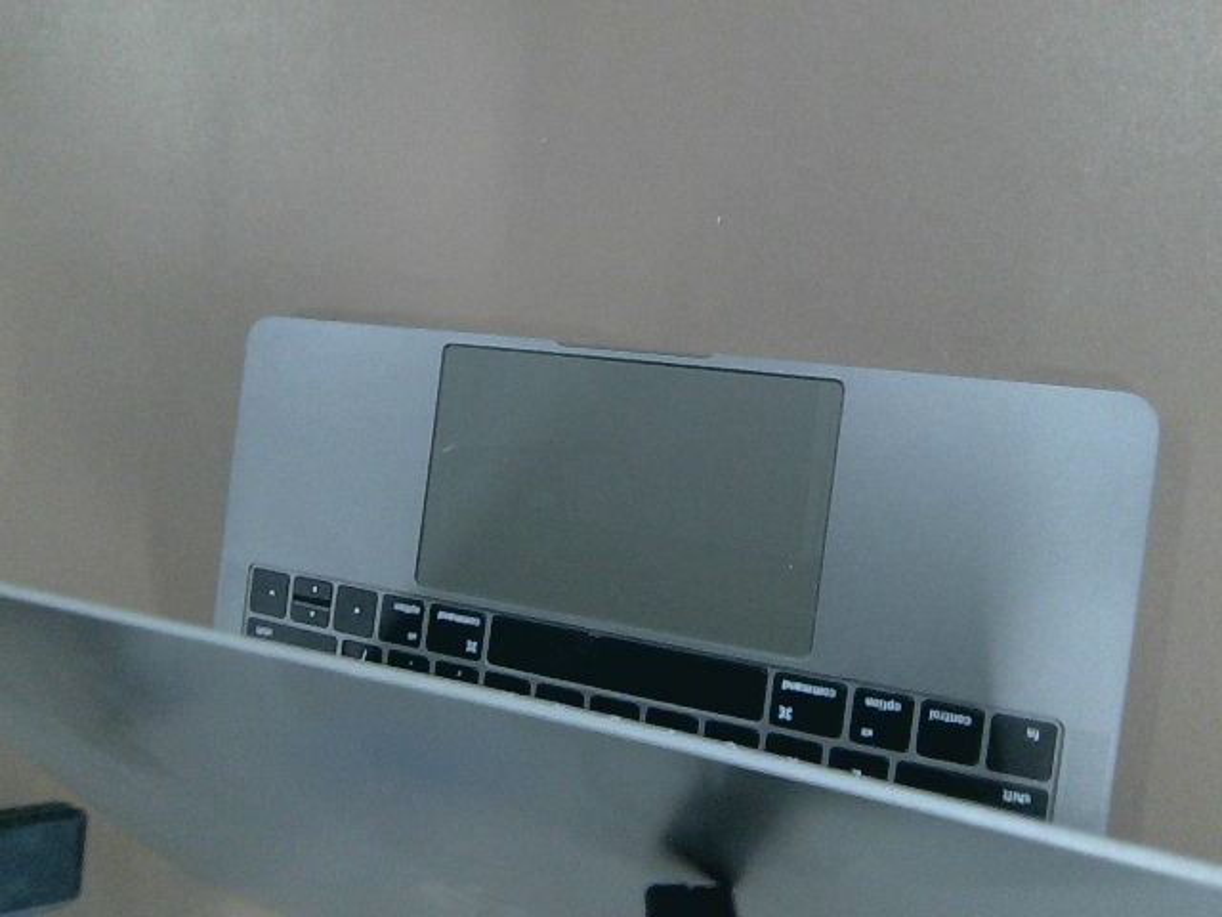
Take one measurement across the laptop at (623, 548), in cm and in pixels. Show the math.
Actual size: about 30.5 cm
Opposite edges: (230, 497), (1135, 615)
Size in pixels = sqrt((1135 - 230)^2 + (615 - 497)^2) = 913 px
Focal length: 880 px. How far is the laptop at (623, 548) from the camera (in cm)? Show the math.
Distance = focal length * actual size / size in pixels = 880 * 30.5 / 913 = 29.4 cm
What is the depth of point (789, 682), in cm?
26.9
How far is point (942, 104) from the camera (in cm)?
26.7
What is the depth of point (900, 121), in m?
0.27
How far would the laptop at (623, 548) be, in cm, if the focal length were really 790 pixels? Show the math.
Distance = focal length * actual size / size in pixels = 790 * 30.5 / 913 = 26.4 cm
